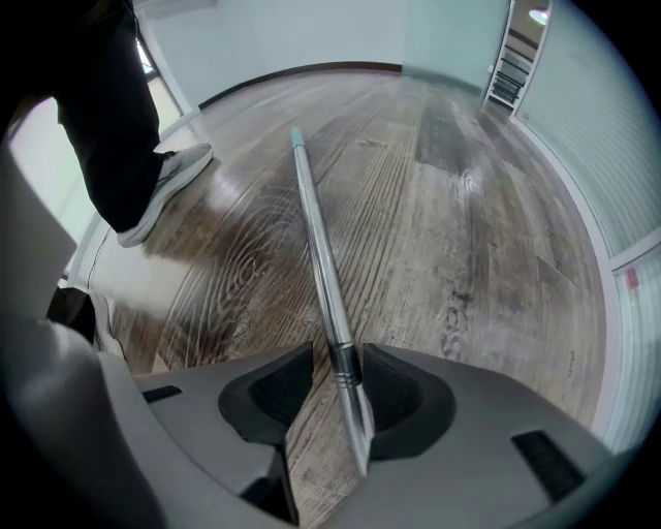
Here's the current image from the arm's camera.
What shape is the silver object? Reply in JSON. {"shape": "long, thin cylinder"}
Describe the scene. A gray gripper with black pads holds a slim silver stick above a wood-look floor. A person in dark trousers and light shoes is on the left. Pale walls and glass panels surround the room.
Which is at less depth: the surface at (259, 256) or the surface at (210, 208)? The surface at (259, 256)
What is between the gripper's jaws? A shiny silver, pen-like stick is between the gripper's jaws.
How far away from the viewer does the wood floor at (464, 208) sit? Around 149 millimetres
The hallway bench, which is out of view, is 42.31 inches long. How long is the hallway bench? The hallway bench is 42.31 inches long.
